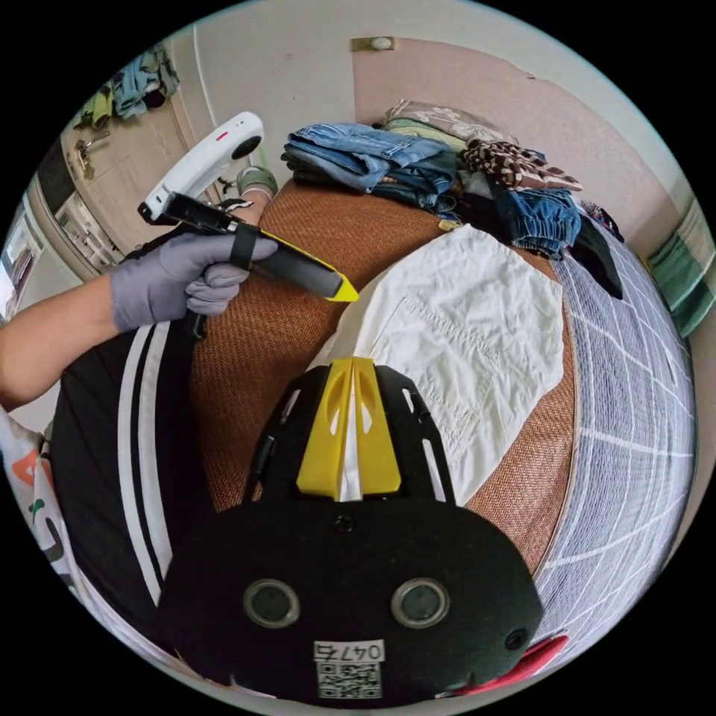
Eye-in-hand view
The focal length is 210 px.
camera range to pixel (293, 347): 243 millimeters.
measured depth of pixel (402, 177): 301 millimeters.
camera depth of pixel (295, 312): 260 millimeters.
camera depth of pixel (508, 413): 193 millimeters.
